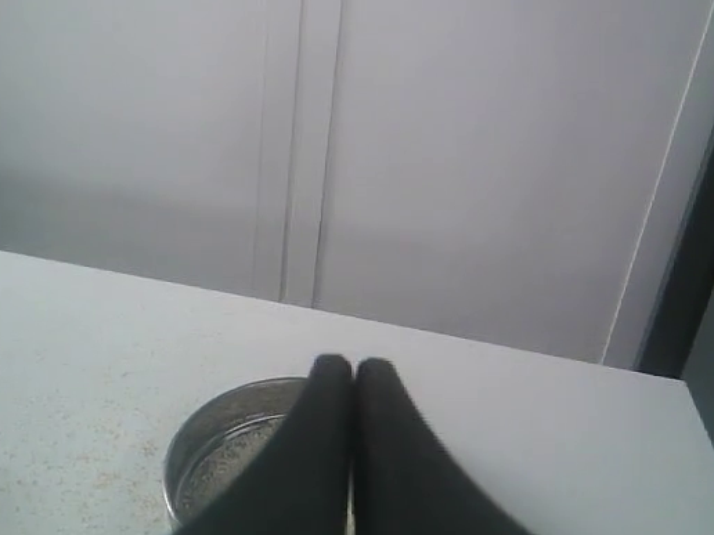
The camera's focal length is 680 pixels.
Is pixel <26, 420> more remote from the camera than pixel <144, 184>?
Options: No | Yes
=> No
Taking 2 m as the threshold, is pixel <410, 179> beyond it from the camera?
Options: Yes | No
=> No
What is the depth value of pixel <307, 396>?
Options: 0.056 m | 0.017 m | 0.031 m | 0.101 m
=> 0.101 m
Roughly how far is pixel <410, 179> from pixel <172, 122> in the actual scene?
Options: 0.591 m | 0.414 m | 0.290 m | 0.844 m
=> 0.414 m
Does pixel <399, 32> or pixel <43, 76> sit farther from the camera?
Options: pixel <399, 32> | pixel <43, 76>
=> pixel <43, 76>
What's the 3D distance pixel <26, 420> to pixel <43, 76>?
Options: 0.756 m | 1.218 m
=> 0.756 m
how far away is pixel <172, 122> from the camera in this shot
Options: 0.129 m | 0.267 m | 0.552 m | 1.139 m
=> 1.139 m
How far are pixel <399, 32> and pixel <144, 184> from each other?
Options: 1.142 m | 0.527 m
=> 0.527 m
